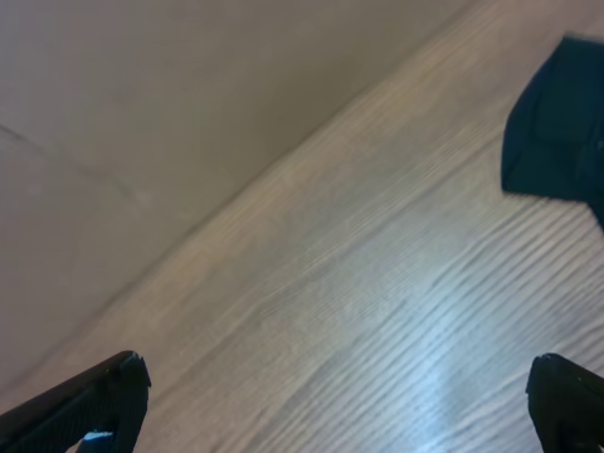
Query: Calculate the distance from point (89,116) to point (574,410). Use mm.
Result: 431 mm
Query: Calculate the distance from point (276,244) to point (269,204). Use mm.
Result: 59 mm
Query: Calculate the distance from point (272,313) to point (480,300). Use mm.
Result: 239 mm
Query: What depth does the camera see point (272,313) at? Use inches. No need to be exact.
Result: 20 in
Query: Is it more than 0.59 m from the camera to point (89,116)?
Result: no
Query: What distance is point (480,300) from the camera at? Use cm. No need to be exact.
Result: 40 cm
